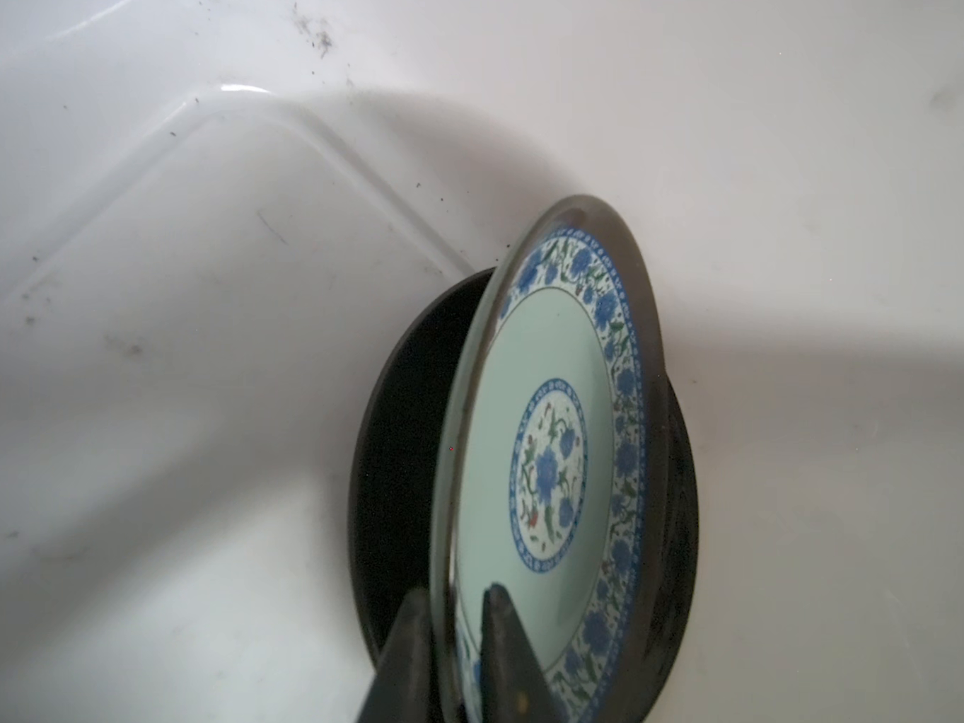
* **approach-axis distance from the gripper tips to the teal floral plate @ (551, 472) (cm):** 4.6
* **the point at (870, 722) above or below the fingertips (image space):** below
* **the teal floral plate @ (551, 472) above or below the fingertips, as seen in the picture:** above
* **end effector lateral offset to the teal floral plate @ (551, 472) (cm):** right: 2.9
